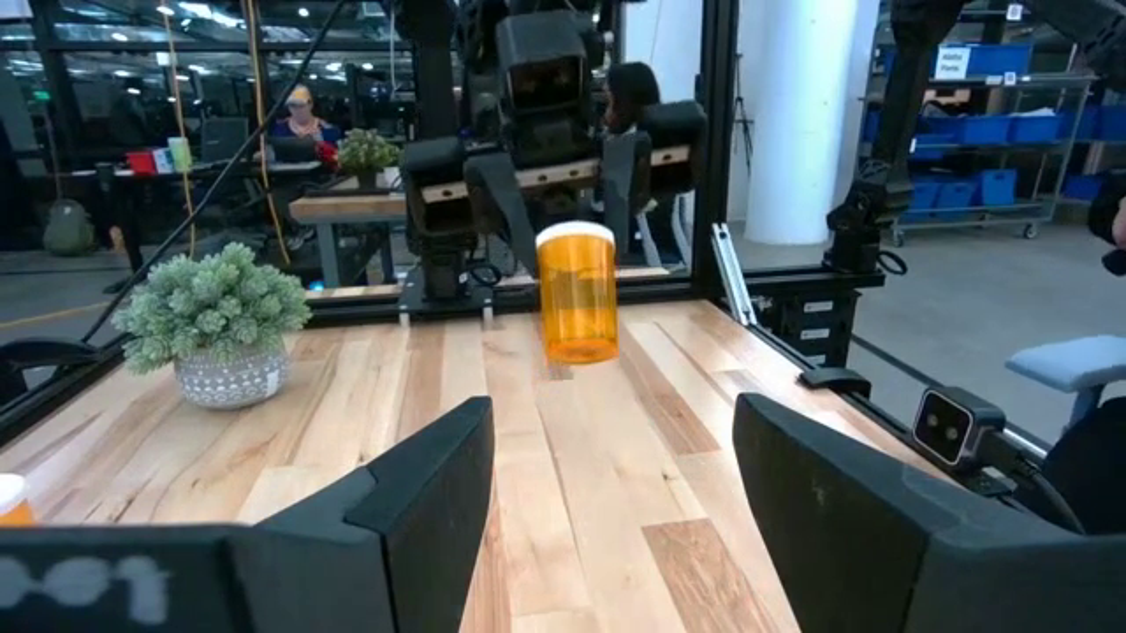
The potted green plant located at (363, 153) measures 20 cm across.
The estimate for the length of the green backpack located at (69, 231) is 43 cm.
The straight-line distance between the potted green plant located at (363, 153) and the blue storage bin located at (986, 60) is 437 cm.
